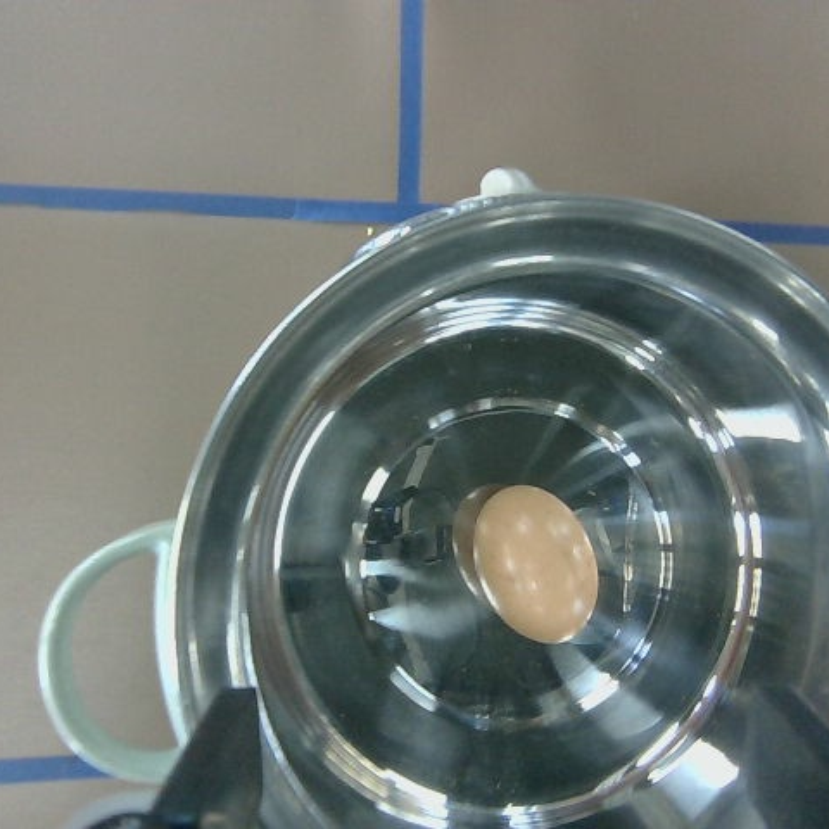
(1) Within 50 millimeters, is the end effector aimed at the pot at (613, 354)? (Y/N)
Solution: N
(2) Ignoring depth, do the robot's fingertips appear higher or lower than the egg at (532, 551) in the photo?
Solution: lower
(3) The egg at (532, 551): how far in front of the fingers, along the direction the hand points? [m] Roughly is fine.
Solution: 0.13
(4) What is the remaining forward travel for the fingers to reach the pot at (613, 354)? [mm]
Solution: 154
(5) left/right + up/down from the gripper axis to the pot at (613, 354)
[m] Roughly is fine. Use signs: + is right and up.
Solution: [0.06, 0.07]
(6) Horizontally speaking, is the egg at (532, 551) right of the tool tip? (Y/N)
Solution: Y
